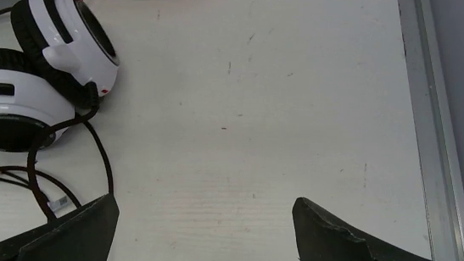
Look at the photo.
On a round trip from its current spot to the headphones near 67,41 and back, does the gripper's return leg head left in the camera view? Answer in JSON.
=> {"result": "no"}
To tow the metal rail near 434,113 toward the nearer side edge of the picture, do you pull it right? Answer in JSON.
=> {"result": "yes"}
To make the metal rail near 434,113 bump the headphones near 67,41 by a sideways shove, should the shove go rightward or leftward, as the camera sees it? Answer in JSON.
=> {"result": "leftward"}
